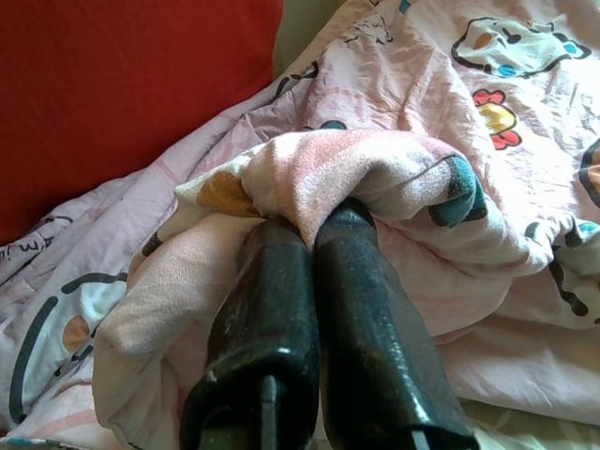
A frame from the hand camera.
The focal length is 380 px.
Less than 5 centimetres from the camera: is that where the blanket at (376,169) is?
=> No.
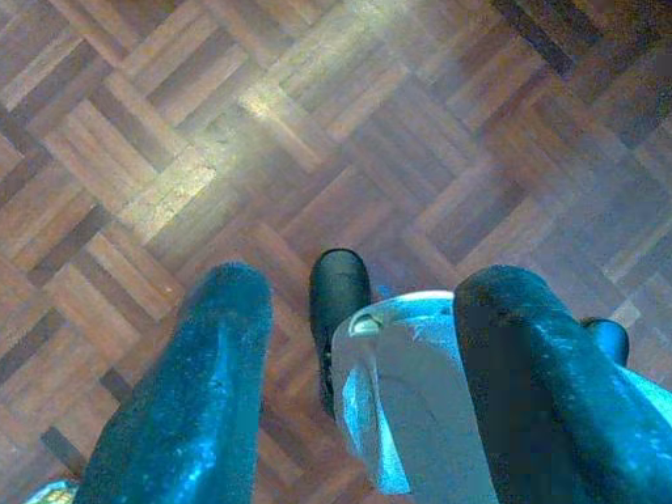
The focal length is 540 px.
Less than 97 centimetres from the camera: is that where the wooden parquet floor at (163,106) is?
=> Yes.
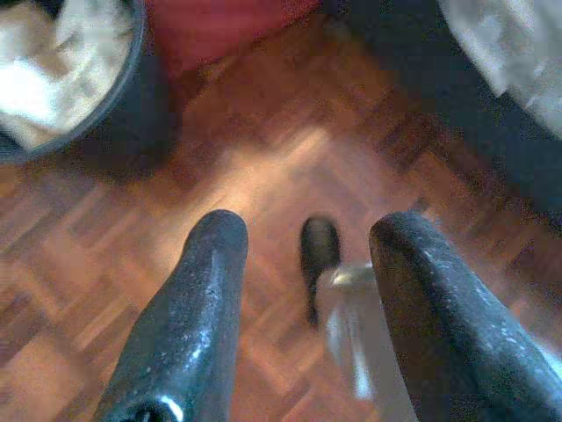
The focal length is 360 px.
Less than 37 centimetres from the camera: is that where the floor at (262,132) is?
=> No.
